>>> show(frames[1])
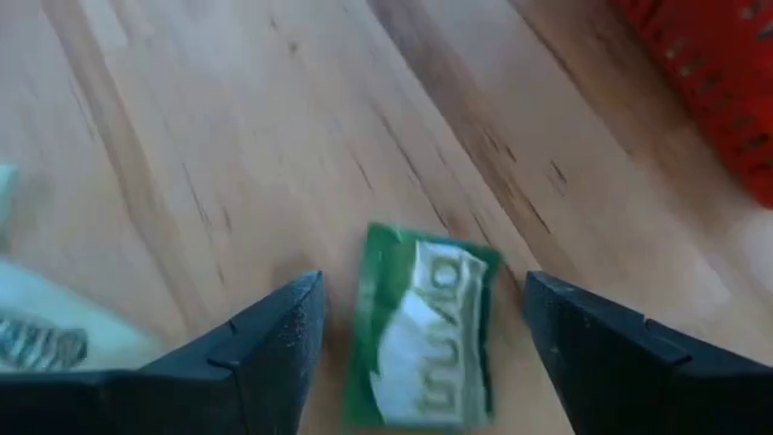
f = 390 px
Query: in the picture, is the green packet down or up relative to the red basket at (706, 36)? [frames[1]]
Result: down
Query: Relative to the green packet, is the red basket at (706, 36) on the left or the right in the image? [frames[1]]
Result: right
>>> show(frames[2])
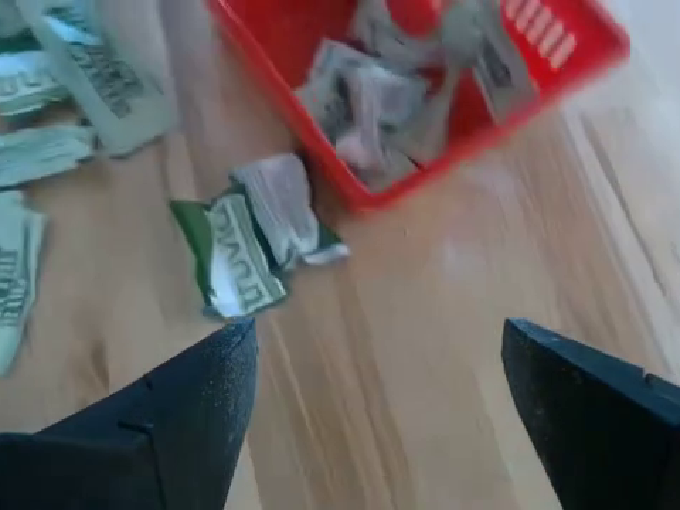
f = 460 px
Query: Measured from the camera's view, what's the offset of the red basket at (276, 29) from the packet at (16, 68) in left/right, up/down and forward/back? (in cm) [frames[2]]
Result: right: 10.8; up: 2.7; forward: 2.2
